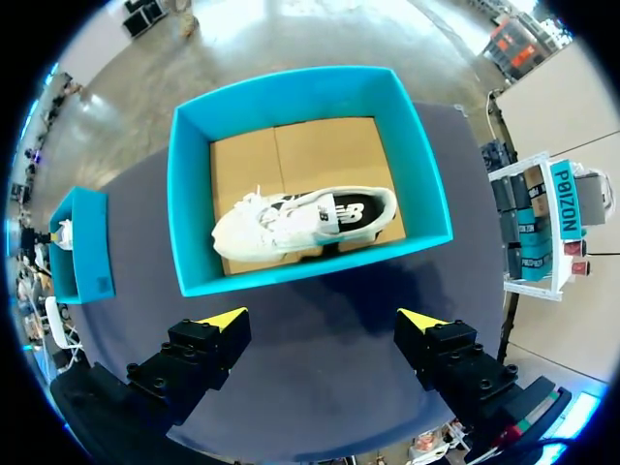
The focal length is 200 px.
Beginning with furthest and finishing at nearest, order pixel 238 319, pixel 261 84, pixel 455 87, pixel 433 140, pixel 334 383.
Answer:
1. pixel 455 87
2. pixel 433 140
3. pixel 334 383
4. pixel 261 84
5. pixel 238 319

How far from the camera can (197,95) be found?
3.703ft

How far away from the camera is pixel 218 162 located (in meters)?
0.352

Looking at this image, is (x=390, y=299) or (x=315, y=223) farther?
(x=390, y=299)

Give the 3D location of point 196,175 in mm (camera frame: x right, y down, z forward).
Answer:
(-221, -108, 292)

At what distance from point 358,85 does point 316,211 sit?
0.799 feet

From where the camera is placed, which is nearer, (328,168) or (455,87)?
(328,168)

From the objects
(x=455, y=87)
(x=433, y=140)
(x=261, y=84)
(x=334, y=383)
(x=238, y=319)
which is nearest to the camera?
(x=238, y=319)

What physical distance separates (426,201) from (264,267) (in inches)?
11.52

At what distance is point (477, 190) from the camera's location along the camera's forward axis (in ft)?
1.308

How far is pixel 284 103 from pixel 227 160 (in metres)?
0.158

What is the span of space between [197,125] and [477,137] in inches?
79.11

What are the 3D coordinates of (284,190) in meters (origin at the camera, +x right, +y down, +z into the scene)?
(-0.072, -0.088, 0.362)

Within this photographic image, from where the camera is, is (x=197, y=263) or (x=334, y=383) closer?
(x=197, y=263)

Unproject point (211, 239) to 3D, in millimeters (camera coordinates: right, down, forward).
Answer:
(-199, 3, 325)

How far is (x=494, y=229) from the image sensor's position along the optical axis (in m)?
0.399

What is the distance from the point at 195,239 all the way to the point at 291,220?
0.511 ft

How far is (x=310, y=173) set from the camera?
367mm

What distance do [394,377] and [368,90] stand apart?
1.963ft

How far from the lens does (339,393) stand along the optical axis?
0.360 metres

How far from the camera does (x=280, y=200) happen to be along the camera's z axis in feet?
0.924

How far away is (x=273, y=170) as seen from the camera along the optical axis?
36.1 cm

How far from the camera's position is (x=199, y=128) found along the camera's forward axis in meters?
0.291
